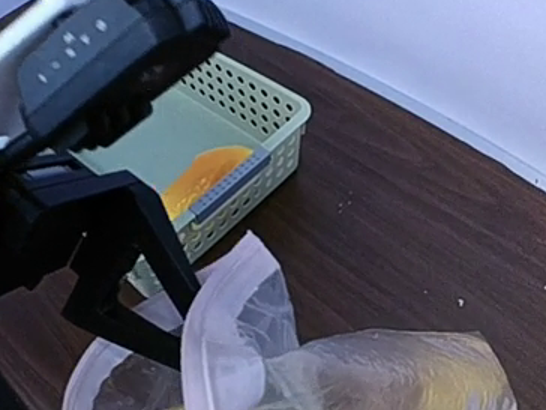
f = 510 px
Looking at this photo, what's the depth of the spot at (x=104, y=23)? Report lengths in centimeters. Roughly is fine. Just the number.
10

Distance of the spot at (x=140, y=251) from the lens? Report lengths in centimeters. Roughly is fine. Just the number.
18

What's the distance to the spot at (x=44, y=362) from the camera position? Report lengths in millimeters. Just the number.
379

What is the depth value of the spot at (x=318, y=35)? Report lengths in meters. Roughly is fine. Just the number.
0.60

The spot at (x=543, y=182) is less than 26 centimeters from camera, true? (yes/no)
No.

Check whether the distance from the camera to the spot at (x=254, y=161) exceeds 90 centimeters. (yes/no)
No.

